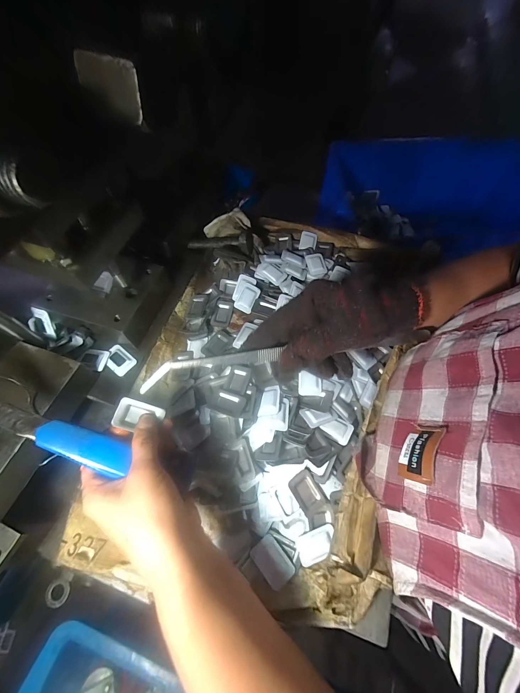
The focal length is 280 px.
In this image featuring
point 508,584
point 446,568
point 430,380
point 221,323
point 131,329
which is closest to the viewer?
point 508,584

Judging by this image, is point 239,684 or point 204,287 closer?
point 239,684

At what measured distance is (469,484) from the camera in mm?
176

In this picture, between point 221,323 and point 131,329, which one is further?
point 221,323

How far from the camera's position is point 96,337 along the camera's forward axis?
350 millimetres

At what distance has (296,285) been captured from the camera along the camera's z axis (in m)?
0.40

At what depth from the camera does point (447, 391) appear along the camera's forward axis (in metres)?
0.23

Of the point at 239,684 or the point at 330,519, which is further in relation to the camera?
the point at 330,519

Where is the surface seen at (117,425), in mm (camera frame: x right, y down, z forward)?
(-124, 69, 244)

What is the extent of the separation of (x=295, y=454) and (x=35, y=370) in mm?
282

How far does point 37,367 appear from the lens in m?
0.29

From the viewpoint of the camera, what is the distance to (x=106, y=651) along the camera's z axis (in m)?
0.31

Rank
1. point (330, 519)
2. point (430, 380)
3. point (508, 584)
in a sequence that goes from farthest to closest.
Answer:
point (330, 519) → point (430, 380) → point (508, 584)

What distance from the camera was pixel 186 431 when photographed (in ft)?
1.01

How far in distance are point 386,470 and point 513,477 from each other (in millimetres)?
97

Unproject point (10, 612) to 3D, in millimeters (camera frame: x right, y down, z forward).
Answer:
(-779, 829, 872)

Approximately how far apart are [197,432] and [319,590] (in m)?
0.18

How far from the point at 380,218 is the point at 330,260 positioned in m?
0.46

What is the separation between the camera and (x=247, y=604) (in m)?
0.20

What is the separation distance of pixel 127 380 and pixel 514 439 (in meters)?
0.35

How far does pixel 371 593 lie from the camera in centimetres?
23.3

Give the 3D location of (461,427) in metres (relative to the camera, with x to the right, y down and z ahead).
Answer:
(0.143, 0.058, 0.198)
